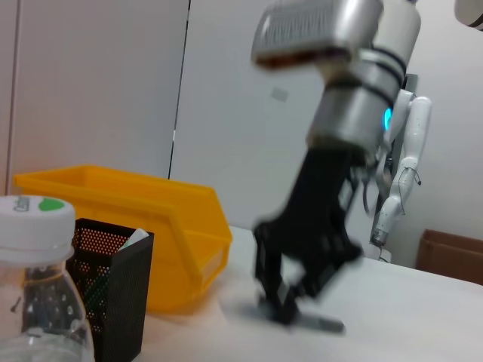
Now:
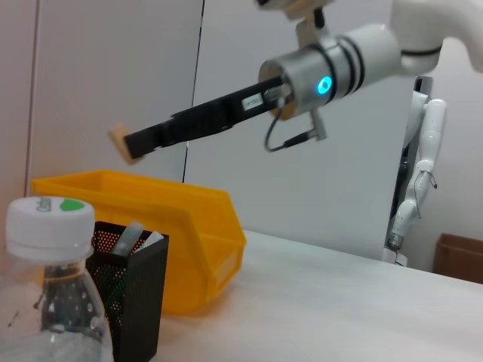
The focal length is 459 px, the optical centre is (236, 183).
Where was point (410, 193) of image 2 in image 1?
[395, 190]
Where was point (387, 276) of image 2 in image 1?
[372, 273]
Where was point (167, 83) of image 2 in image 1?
[153, 77]
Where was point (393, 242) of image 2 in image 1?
[378, 238]
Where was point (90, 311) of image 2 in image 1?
[70, 313]
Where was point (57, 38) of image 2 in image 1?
[40, 30]
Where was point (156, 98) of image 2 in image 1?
[142, 92]
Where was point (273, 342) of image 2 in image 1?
[259, 339]
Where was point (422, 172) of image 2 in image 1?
[406, 169]
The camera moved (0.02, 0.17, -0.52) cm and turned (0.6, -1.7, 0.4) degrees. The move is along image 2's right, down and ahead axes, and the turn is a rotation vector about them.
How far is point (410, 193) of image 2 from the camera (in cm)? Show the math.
Same point in image 1: (395, 190)
Lens distortion: small
Corrected for the turn = (395, 190) rotated by (-0.6, 1.7, -0.4) degrees = (411, 194)
Shift in x = 411 - 410 = 1 px, too small to triangulate
Depth by eye ≈ 217.5 cm
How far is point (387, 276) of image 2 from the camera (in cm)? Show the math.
Same point in image 1: (372, 273)
Lens distortion: small
Corrected for the turn = (372, 273) rotated by (-0.6, 1.7, -0.4) degrees = (388, 278)
Shift in y = 278 - 276 = 2 px, too small to triangulate
Depth by eye ≈ 72.0 cm
